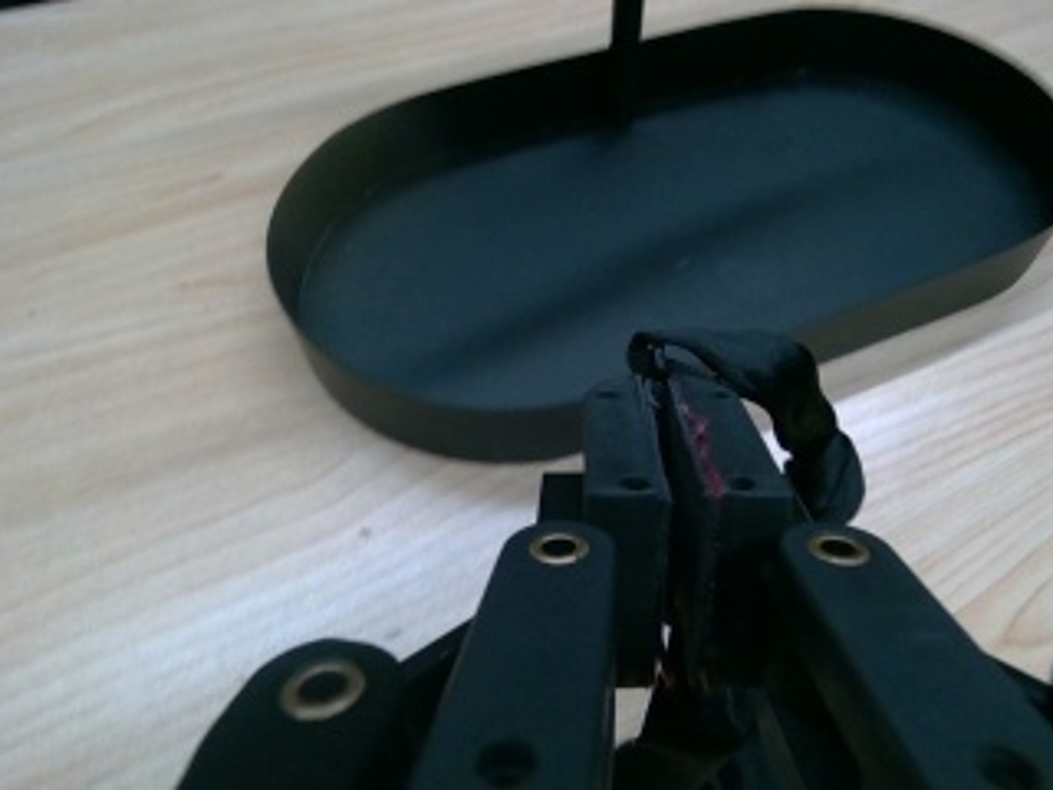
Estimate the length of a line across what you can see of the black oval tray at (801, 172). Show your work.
Physical span ≈ 29.6 cm
Edge pixels: (305, 337), (1041, 91)
Apparent span = √((1041 - 305)² + (337 - 91)²) = 776 px
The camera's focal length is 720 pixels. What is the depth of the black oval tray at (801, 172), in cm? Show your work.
Depth = focal length · physical span / apparent span = 720 · 29.6 / 776 = 27.5 cm
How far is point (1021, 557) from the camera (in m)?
0.198
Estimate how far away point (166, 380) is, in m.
0.227
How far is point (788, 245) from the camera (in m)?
0.267
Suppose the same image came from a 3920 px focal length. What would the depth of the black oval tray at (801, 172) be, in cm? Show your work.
Depth = focal length · physical span / apparent span = 3920 · 29.6 / 776 = 149.5 cm
